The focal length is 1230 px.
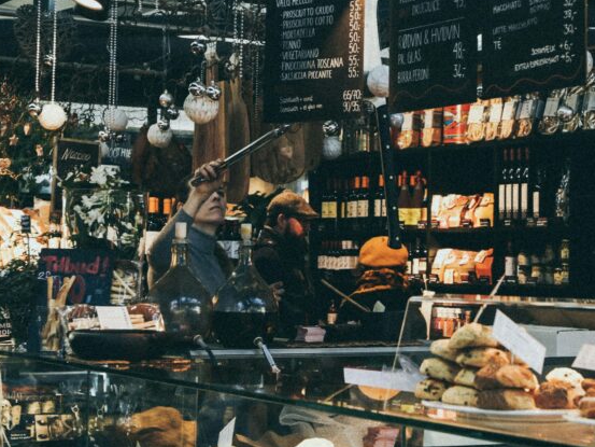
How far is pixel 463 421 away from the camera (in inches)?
86.1

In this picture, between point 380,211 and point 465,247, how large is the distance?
86 centimetres

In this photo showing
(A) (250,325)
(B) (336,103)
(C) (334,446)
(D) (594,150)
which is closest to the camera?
(C) (334,446)

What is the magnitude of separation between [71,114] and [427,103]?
4.67m

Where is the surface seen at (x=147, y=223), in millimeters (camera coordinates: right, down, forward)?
(-883, -1, 7549)

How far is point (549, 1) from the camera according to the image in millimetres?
4391

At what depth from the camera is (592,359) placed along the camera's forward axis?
95.3 inches

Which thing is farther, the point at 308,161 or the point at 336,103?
the point at 308,161

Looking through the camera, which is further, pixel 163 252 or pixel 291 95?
pixel 291 95

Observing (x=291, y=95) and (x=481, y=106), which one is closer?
(x=291, y=95)

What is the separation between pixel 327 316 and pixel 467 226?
5.23 feet

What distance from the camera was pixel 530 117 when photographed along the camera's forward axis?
25.6 feet

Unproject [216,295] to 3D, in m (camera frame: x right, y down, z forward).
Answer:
(-0.23, 0.21, 3.65)

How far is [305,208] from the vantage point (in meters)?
7.39

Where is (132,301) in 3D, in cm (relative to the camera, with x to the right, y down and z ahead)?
(-61, 29, 475)

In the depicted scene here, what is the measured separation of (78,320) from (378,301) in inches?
180

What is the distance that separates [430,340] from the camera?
9.81 feet

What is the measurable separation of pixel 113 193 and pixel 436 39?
6.05 ft

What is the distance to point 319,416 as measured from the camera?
2.84m

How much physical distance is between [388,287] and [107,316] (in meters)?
4.56

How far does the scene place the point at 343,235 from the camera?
9.58 m

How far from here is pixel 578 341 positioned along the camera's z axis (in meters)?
2.69

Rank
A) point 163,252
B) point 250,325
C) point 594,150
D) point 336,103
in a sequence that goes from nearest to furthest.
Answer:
point 250,325, point 163,252, point 336,103, point 594,150
